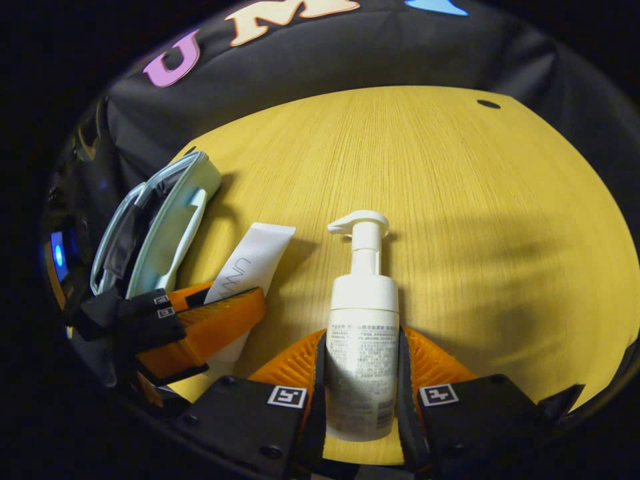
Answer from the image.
Query: Could you estimate how far pixel 462,219 is from the camera?
Result: Approximately 17 cm
Query: Which is at a greater distance from the camera, the pump bottle at 363,320 or pixel 188,263?
Result: Pixel 188,263
Query: Based on this photo, what's the distance between pixel 538,295 and the pump bottle at 363,320?
Result: Approximately 17 cm
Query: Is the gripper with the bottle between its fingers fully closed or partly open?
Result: It is partly open, with its fingers on either side of the bottle.
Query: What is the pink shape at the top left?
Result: It is a letter U.
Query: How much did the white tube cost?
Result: Can't tell from the photo.
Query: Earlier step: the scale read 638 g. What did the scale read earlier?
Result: The scale read 638 g.
